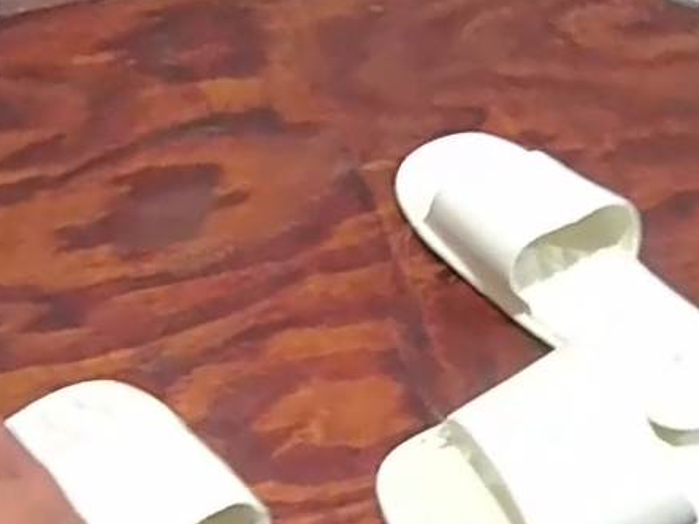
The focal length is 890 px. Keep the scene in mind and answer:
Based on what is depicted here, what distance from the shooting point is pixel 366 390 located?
0.469 meters

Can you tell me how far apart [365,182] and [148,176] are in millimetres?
135

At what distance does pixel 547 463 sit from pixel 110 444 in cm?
20.1

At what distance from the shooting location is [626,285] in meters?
0.500

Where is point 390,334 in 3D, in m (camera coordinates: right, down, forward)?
(0.023, 0.040, 0.489)

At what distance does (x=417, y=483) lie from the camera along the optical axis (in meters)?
0.421

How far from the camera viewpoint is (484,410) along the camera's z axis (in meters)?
0.420

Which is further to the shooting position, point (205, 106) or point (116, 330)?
point (205, 106)

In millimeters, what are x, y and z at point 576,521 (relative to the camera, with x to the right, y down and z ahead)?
(99, 113, 391)

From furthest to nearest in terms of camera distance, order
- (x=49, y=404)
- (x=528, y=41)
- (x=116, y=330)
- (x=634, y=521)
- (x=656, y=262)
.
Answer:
(x=528, y=41) > (x=656, y=262) > (x=116, y=330) > (x=49, y=404) > (x=634, y=521)

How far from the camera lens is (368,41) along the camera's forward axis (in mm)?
644

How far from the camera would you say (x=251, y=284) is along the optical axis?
50.6 cm

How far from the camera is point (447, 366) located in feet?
1.574

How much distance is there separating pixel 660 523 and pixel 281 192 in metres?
0.287

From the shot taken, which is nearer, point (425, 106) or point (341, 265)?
point (341, 265)

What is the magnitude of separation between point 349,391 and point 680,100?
0.339 meters

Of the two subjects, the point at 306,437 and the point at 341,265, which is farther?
the point at 341,265

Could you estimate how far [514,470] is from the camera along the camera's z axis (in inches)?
15.95

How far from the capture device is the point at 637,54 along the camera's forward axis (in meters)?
0.658

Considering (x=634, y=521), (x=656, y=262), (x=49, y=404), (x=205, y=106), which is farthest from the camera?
(x=205, y=106)

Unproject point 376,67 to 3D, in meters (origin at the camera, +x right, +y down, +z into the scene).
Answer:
(0.019, -0.139, 0.627)

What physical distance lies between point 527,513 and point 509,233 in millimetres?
150

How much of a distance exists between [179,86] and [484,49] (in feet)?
0.731
